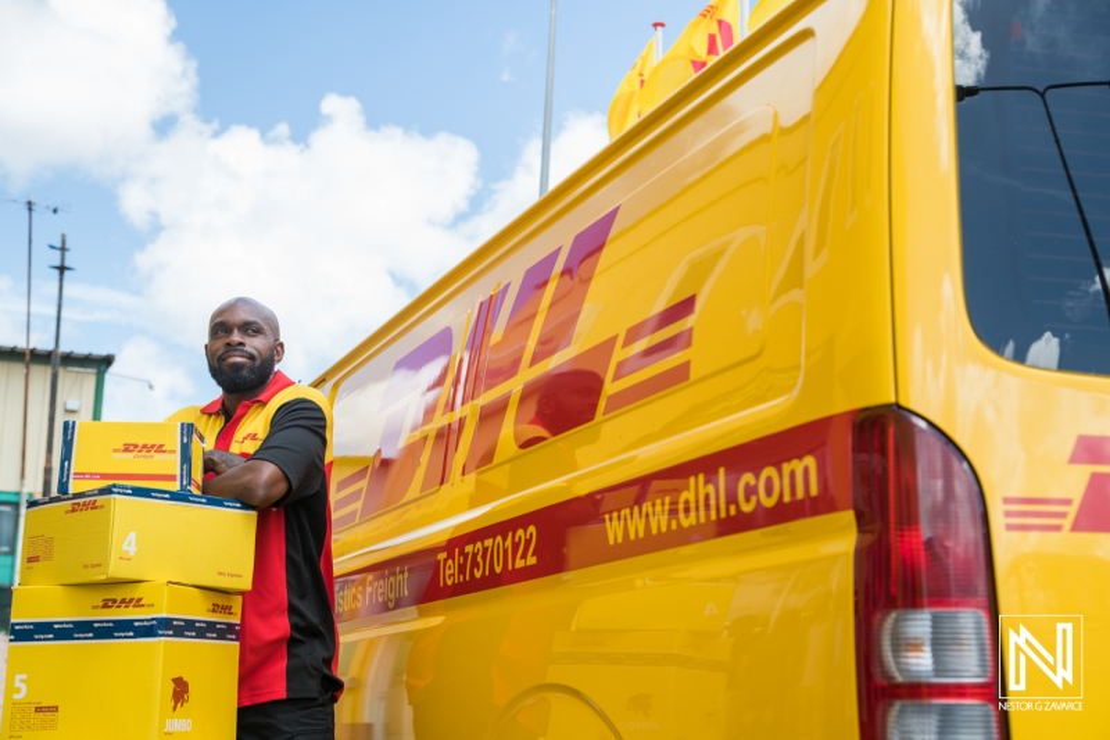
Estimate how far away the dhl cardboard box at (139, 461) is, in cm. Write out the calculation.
Endpoints: (60, 457), (202, 459)
Physical size ≈ 38.1 cm
Apparent size = √((202 - 60)² + (459 - 457)²) = 142 px
Focal length ≈ 1130 px
Depth = focal length · physical size / apparent size = 1130 · 38.1 / 142 = 303.2 cm
